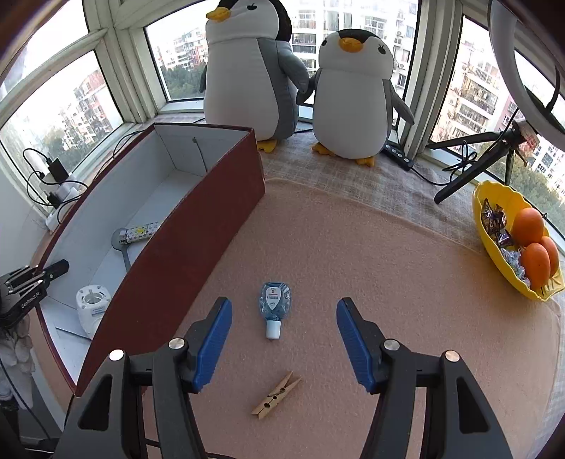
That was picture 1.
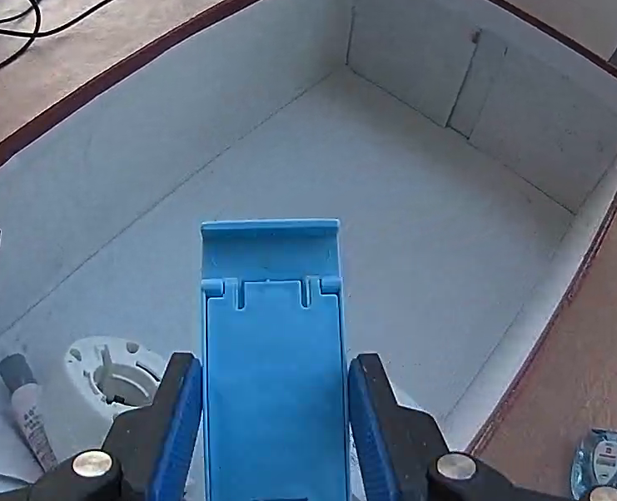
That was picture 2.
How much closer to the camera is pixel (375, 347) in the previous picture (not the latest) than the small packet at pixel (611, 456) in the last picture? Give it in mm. 126 millimetres
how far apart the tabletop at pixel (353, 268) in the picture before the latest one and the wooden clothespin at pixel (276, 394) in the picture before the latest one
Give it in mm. 153 millimetres
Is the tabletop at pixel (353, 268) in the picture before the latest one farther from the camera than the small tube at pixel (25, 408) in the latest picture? Yep
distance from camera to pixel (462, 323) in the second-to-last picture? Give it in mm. 184 millimetres
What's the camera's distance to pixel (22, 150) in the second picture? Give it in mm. 170 millimetres
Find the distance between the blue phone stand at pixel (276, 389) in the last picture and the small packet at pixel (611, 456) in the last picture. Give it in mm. 183 millimetres
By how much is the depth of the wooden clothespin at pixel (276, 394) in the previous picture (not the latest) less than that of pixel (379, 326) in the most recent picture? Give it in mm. 82 millimetres
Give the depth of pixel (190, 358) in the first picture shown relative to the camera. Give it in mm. 67 millimetres
